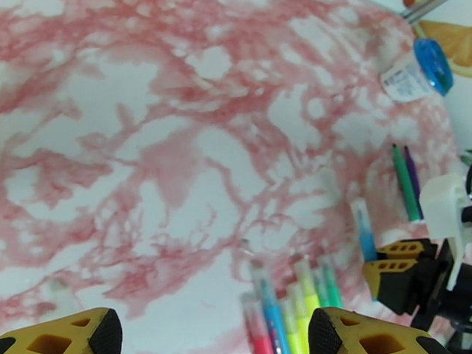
Which half of the picture would contain the blue-lidded container at <422, 72>, left or right, after a flip that keeps the top and bottom edges where they are? left
From the camera's viewpoint, on which side of the purple pen at <410, 161> is the pen cap at <251, 304> not located: left or right? right
If this photo were printed on thin paper and viewed from the printed side, on which side would the purple pen at <410, 161> be: right or left? right
